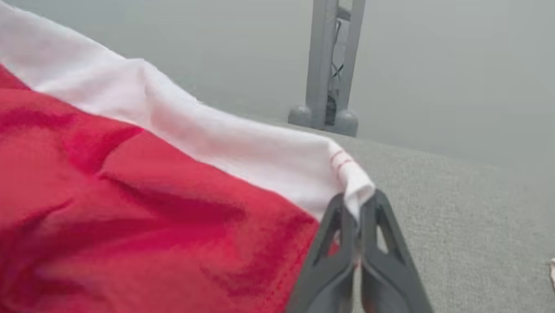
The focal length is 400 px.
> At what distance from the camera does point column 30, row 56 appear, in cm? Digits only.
19.0
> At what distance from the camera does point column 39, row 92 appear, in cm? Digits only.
18.9
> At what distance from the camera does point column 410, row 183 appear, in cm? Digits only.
30.0
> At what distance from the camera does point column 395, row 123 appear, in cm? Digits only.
64.2
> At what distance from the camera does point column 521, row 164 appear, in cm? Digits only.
60.1
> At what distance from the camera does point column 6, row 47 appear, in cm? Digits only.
18.7
